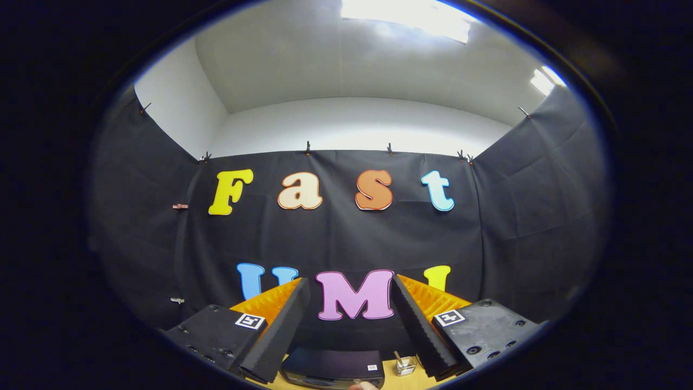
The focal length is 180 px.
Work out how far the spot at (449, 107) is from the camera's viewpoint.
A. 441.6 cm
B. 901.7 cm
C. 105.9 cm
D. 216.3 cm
D.
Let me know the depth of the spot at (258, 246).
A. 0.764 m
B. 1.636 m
A.
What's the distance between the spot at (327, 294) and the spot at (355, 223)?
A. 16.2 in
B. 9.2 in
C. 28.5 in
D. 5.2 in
A.
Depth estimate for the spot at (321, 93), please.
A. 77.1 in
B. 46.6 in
A.
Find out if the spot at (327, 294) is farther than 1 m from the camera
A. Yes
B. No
B.
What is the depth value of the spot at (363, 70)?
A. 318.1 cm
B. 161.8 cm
B.
